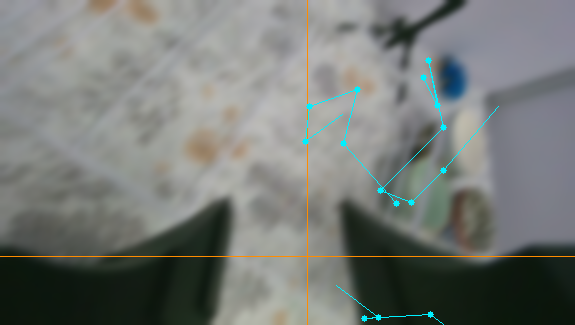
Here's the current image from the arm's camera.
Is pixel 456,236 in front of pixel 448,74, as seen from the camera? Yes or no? Yes.
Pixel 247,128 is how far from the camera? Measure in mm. 365 millimeters.
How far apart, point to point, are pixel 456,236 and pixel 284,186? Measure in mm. 328 millimeters.
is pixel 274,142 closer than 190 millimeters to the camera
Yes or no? No.
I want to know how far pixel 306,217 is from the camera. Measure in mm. 392 millimeters.
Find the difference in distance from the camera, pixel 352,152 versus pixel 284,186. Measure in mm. 83 millimeters.
